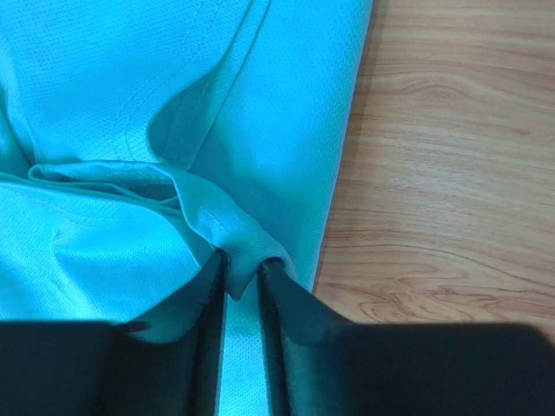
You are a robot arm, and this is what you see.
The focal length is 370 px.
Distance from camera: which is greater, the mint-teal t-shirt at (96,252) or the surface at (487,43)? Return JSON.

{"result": "mint-teal t-shirt at (96,252)"}

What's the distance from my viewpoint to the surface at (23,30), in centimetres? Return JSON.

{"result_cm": 13.6}

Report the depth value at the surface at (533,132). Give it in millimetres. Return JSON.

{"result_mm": 134}

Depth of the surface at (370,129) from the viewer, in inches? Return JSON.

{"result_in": 5.7}

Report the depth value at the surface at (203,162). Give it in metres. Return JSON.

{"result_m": 0.151}

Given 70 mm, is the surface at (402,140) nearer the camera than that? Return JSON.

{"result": false}

